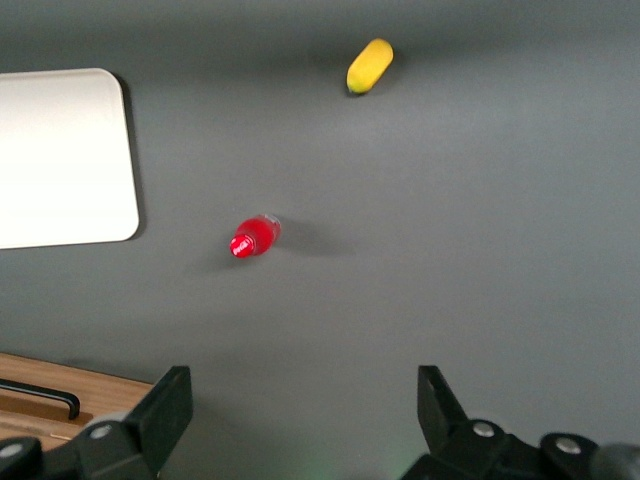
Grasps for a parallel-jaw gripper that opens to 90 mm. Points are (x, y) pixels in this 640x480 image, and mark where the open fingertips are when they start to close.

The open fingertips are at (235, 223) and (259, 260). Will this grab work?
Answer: Yes

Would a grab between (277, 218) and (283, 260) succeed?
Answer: No

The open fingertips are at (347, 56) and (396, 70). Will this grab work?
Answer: Yes

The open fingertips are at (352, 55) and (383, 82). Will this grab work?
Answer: Yes

